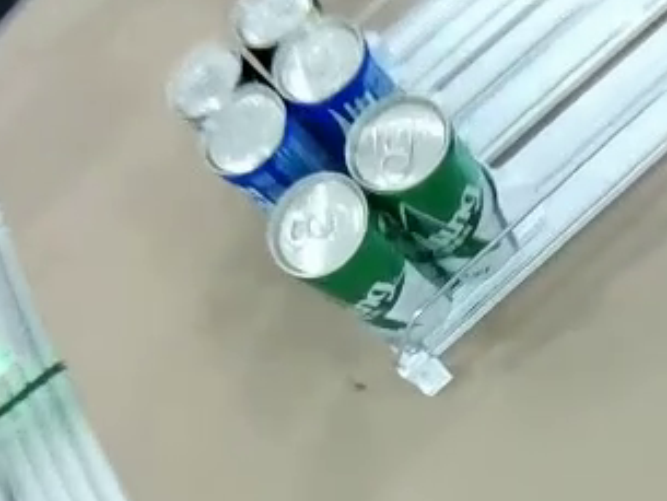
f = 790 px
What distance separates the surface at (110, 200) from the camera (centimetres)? 64.6 cm
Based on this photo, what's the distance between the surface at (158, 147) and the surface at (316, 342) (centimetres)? 23.4 cm
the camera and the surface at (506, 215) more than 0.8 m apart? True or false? false
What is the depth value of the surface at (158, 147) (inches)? 25.2 in
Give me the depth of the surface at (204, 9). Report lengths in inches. 26.6 in
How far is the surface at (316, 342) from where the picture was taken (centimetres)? 51.3 cm
